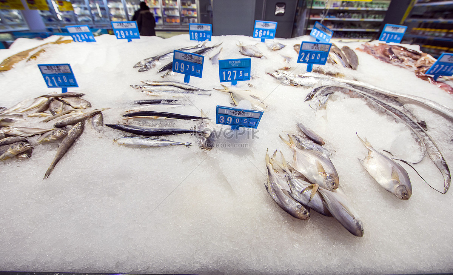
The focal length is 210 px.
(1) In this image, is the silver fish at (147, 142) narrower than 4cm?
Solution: yes
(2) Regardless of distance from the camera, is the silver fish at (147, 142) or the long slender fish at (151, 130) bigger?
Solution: long slender fish
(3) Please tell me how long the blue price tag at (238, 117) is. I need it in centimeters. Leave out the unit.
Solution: 12.9
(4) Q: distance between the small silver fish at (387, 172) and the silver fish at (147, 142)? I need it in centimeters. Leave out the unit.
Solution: 67.0
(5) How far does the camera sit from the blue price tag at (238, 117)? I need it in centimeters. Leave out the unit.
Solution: 60.4
